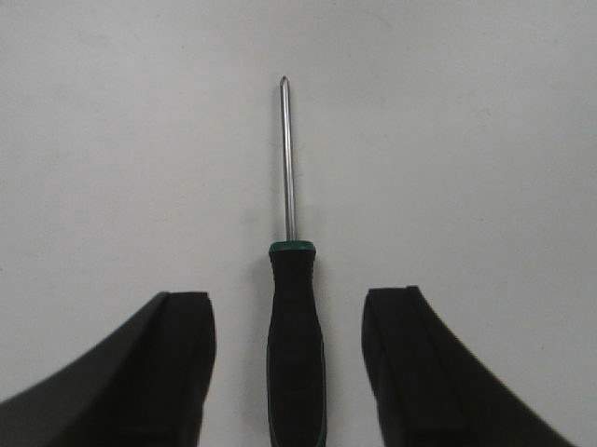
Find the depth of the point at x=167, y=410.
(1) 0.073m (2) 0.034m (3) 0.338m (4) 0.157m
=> 1
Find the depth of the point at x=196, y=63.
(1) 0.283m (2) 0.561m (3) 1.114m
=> 1
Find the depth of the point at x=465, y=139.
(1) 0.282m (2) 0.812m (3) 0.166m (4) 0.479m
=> 1
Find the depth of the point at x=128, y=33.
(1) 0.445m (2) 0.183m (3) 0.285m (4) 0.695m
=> 3
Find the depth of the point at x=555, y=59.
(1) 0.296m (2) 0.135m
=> 1
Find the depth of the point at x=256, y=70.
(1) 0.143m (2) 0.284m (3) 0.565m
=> 2
